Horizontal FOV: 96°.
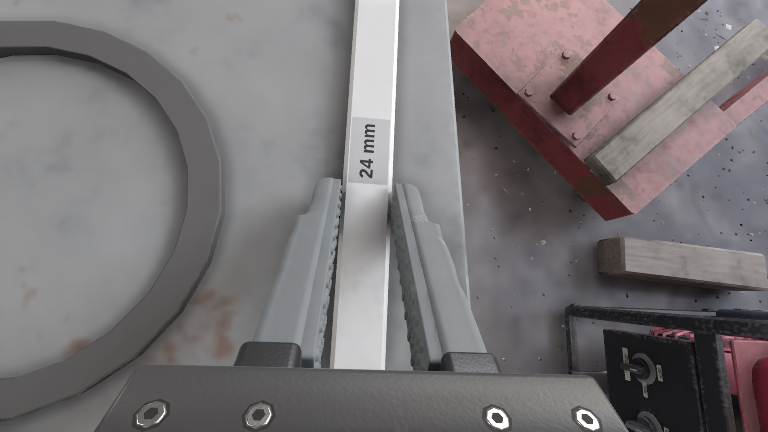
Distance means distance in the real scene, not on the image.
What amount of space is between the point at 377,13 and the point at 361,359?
0.174m

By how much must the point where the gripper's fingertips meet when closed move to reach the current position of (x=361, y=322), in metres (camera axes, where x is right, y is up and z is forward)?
(-0.002, -0.056, -0.014)

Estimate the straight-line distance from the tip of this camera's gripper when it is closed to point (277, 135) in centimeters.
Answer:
5.6

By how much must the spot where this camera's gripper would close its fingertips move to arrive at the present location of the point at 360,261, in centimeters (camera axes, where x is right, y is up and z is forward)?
(-0.2, -3.0, -0.9)

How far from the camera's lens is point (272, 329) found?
8.0 centimetres

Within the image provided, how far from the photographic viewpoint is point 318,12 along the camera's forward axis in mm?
193

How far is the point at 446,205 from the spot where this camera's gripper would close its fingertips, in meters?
0.041

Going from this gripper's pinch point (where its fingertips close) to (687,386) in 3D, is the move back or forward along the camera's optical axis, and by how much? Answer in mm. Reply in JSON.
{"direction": "forward", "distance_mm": 396}

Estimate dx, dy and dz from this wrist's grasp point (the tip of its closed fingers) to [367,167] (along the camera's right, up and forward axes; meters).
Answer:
(0.000, 0.014, 0.001)

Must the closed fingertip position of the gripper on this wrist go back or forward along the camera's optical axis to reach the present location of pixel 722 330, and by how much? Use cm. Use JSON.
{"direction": "forward", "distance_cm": 34.8}

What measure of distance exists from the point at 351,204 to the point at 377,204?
1.2 centimetres

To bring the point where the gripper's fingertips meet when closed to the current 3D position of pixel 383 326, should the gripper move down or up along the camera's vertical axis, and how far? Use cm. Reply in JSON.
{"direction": "down", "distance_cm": 5.8}

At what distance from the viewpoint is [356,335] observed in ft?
0.500

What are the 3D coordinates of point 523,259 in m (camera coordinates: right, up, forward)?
(0.391, -0.122, 0.980)

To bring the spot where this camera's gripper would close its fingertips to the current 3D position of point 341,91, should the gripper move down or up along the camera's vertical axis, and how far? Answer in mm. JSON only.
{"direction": "up", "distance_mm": 57}

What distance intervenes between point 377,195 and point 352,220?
1.7 centimetres

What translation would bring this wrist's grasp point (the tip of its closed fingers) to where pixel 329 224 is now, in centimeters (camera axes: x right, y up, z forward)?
(-1.1, -1.2, -4.3)

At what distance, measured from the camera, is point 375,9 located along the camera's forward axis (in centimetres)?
18.7

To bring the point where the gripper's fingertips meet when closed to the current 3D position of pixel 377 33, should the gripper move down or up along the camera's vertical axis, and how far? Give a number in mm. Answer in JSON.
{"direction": "up", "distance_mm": 87}

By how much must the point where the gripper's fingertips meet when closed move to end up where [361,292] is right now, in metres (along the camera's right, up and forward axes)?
(-0.002, -0.043, -0.011)
